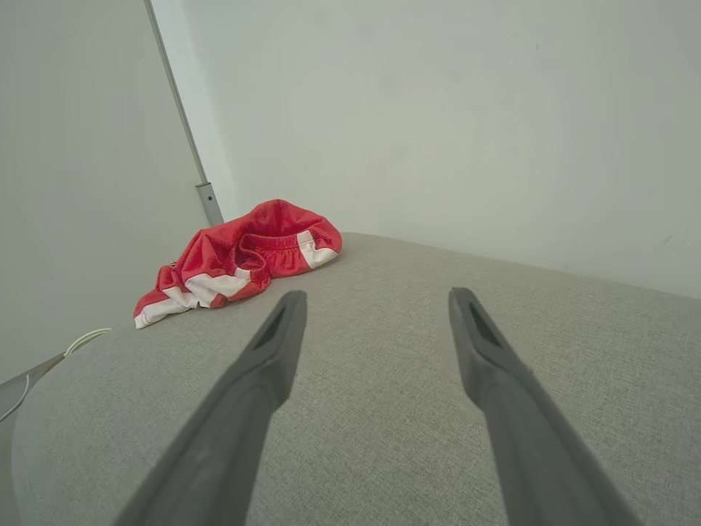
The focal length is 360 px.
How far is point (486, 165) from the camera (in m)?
0.568
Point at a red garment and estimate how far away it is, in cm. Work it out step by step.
Pixel: (244, 260)
Edges: (139, 300), (326, 220)
Size in the image = sqrt((326 - 139)^2 + (300 - 220)^2) = 203 px
Actual size ≈ 24.5 cm
Distance = focal length * actual size / size in the image = 360 * 24.5 / 203 = 43.4 cm
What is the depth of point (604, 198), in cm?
47.6
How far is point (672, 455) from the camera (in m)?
0.184
